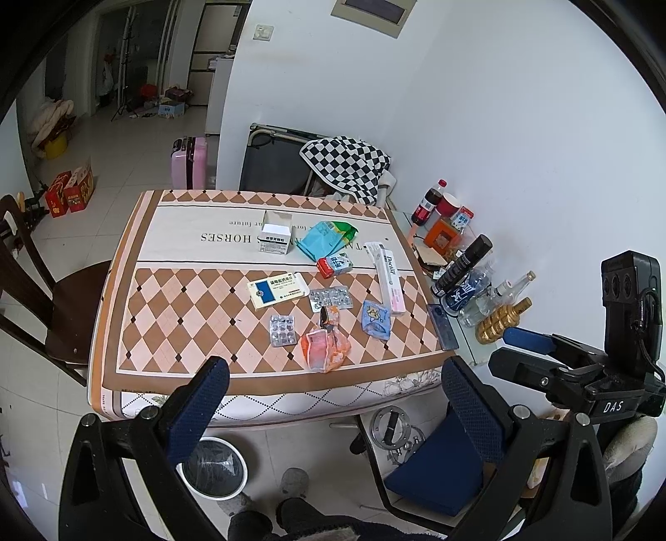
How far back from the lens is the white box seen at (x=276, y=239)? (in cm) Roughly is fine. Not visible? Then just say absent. 63
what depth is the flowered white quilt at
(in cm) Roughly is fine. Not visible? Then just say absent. absent
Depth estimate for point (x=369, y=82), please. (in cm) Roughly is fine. 104
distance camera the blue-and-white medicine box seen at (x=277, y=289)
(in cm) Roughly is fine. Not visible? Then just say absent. 59
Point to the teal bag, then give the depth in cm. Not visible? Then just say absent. (x=327, y=241), 72cm
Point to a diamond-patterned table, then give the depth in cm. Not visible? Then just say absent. (x=175, y=316), 48cm
